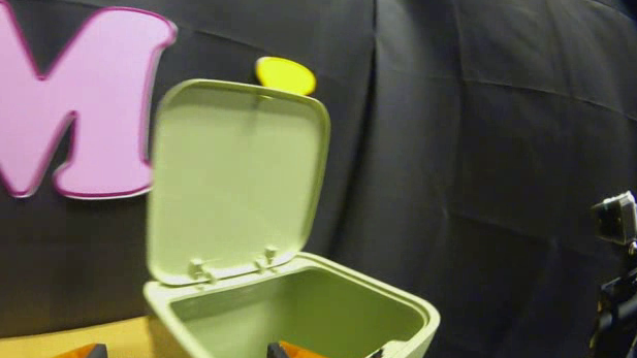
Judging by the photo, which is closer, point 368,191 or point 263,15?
point 263,15

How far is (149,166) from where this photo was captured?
0.420 meters

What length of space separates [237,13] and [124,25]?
0.187 meters

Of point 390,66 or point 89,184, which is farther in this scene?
point 390,66

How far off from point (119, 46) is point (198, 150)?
26.3cm

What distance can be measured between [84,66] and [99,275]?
36.0cm

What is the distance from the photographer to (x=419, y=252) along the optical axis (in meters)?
0.783

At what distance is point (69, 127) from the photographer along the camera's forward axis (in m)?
0.325

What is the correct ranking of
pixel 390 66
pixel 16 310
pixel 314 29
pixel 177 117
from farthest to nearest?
1. pixel 390 66
2. pixel 314 29
3. pixel 16 310
4. pixel 177 117

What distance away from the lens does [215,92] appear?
24.2cm

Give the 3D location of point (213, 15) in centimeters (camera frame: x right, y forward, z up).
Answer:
(-13.4, 43.7, 28.9)

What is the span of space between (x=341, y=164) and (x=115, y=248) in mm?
527

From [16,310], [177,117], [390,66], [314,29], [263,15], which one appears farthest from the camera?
[390,66]

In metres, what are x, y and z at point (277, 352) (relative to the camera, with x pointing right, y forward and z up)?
(-0.012, 0.133, -0.089)

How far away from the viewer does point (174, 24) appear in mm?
401

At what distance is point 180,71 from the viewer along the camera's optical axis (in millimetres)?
419

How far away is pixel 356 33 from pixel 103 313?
2.849ft

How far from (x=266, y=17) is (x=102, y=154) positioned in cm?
38.2

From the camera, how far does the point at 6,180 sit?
0.266 meters

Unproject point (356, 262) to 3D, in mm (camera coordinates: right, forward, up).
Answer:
(107, 814, -230)

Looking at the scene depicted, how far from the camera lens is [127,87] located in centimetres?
37.1

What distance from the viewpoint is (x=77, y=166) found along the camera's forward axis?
0.341 metres

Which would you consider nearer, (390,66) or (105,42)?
(105,42)
